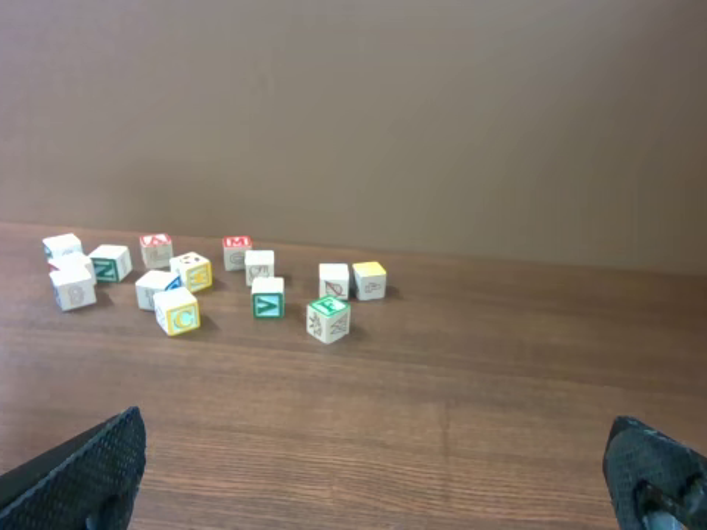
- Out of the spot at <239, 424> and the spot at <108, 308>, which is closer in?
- The spot at <239, 424>.
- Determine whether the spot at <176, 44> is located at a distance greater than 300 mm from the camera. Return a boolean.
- True
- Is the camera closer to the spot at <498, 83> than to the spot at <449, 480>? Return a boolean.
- False
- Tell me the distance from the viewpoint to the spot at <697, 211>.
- 592 mm.
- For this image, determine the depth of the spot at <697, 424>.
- 366 mm.
